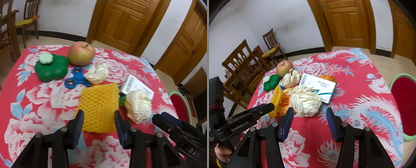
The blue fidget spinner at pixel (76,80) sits 204 millimetres from the camera.
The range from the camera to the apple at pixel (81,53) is 204 millimetres.
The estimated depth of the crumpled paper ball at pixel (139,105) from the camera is 151 millimetres.
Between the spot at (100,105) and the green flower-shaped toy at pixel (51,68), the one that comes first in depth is the spot at (100,105).
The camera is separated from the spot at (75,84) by 197 millimetres.
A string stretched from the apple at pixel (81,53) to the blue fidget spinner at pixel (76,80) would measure 66 millimetres.
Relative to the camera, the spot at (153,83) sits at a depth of 308 millimetres.
